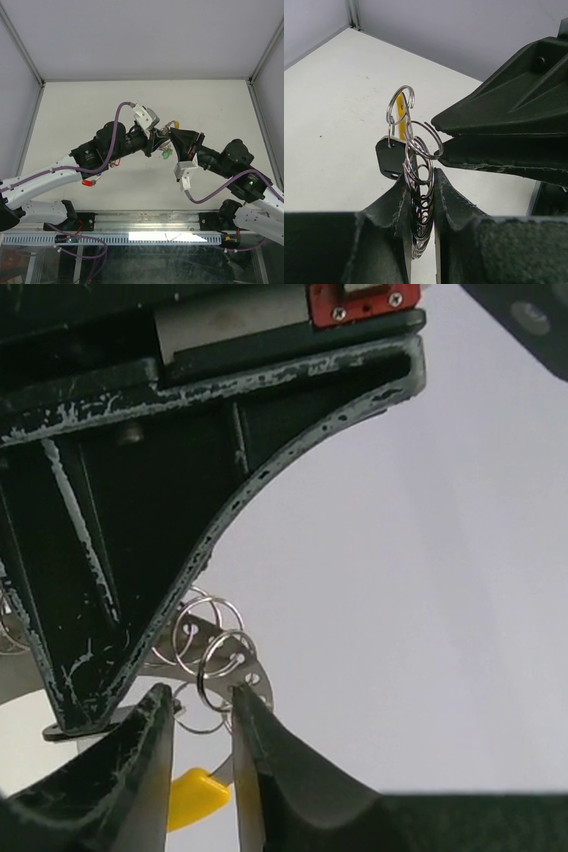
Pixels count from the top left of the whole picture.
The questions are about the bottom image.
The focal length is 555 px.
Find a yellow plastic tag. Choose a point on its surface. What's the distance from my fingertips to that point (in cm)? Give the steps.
Where the fingertips would meet: at (202, 694), depth ≈ 14.9 cm
Yellow plastic tag: at (191, 799), depth ≈ 18.0 cm
Forward = object depth - fingertip depth = 18.0 - 14.9 = 3.1 cm
Right of the fingertips ≈ -0.4 cm
Down from the fingertips ≈ 3.8 cm
Distance = √(forward² + right² + down²) = √(3.1² + (-0.4)² + 3.8²) = 4.9 cm
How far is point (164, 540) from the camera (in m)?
0.129
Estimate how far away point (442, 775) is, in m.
0.653
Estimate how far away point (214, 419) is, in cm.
11.9
